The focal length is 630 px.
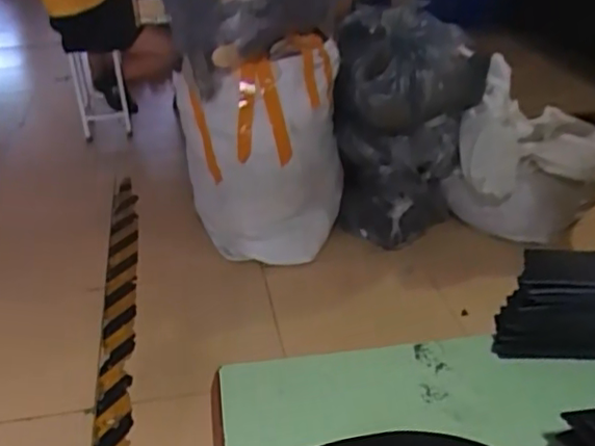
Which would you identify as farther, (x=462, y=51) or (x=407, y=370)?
(x=462, y=51)

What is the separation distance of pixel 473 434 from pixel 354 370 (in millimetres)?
125

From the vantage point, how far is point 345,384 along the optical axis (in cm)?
60.9

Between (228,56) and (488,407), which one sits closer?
(488,407)

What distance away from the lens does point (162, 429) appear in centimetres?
148.6

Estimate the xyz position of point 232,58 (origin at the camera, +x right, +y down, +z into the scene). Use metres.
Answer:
(-0.172, -0.431, 1.646)

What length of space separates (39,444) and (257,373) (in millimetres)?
1053

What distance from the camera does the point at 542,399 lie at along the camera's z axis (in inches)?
23.24

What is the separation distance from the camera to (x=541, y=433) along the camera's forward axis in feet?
1.84

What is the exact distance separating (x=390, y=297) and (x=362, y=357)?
1326 mm

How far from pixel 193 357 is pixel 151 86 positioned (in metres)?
1.43

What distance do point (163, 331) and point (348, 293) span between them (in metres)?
0.58

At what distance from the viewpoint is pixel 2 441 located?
4.703 feet

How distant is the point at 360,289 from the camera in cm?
194.9

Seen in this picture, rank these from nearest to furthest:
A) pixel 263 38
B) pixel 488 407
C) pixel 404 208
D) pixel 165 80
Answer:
pixel 488 407 < pixel 263 38 < pixel 404 208 < pixel 165 80

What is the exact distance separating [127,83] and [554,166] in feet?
5.98

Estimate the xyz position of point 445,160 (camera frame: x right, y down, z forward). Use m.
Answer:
(0.466, -0.197, 2.023)

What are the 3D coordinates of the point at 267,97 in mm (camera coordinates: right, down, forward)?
(-83, -345, 1727)

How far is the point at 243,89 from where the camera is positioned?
70.57 inches

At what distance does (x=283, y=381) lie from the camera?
0.61m

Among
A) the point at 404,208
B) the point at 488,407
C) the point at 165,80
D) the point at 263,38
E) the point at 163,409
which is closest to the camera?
the point at 488,407

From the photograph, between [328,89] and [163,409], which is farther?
[328,89]

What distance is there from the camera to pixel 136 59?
2616mm
